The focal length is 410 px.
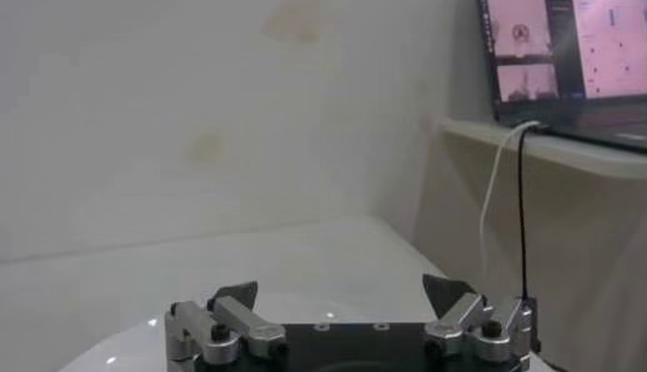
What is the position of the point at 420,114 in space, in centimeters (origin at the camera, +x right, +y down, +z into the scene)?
(16.6, -12.3, 70.8)

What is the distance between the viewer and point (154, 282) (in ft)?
1.709

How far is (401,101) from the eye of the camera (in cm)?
69.5

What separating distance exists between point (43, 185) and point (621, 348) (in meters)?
1.187

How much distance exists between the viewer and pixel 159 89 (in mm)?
594

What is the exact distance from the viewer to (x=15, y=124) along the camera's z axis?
55.6cm

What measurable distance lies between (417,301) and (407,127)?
1.116 feet

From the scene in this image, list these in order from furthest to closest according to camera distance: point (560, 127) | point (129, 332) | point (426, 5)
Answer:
point (426, 5) > point (560, 127) > point (129, 332)

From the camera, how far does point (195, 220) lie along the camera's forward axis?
65.2cm

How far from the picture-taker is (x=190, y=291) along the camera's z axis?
1.632 ft

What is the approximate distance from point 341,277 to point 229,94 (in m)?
0.320

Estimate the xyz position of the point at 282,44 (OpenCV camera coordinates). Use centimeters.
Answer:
(-6.1, -21.4, 62.5)

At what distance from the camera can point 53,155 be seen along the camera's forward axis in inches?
22.75

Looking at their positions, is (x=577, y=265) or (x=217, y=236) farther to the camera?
(x=577, y=265)

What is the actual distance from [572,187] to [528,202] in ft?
0.316

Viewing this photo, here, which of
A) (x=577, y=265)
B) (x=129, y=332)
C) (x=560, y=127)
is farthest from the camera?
(x=577, y=265)

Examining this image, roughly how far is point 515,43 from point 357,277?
0.444 m

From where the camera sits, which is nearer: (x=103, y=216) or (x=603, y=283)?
(x=103, y=216)

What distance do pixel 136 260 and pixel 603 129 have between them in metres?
0.631

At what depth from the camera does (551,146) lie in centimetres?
46.9

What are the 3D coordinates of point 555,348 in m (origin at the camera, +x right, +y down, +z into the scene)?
(0.495, 0.348, 0.868)

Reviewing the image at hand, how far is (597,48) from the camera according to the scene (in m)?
0.685

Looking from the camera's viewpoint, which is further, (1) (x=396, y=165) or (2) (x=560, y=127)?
(1) (x=396, y=165)
